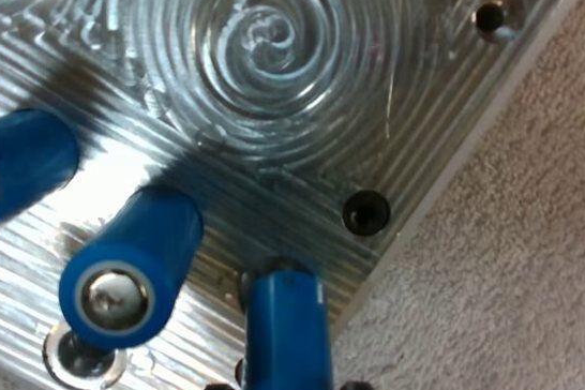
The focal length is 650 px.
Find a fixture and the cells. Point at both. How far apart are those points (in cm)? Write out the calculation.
Fixture: at (437, 106), depth ≈ 13.9 cm
Cells: at (132, 267), depth ≈ 10.2 cm
Gap across the image ≈ 6.7 cm
Depth gap = 13.9 − 10.2 = 3.7 cm
Total distance = √(gap across the image² + depth gap²) = √(6.7² + 3.7²) = 7.7 cm
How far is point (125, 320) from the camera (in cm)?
10.4
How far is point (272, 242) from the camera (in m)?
0.15
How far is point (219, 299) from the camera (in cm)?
15.3
